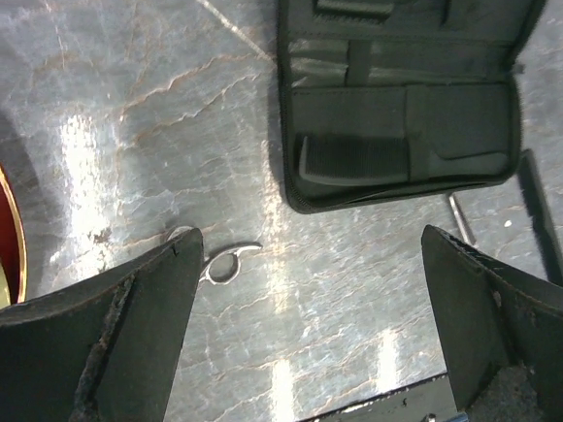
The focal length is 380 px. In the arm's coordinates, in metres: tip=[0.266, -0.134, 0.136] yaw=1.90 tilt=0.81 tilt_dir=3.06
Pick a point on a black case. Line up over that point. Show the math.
Black case: at (400, 48)
Spot straight below the gripper: (243, 191)
Error right in the picture ≈ 0.116 m
Error up in the picture ≈ 0.102 m
Picture right, in the arm's axes = (cos(yaw), sin(yaw)) = (cos(1.90), sin(1.90)) = (-0.323, 0.946)
Picture up, in the arm's axes = (-sin(yaw), cos(yaw)) = (-0.946, -0.323)
Move = error right · picture right + error up · picture up = 0.116 · (-0.323, 0.946) + 0.102 · (-0.946, -0.323) = (-0.134, 0.077) m
Target = tip + move = (0.266, -0.134) + (-0.134, 0.077) = (0.132, -0.057) m
Length of the move = √((-0.134)² + 0.077²) = 0.155 m
Lined up already (within 0.02 m)? 0.155 ≥ 0.02, so no
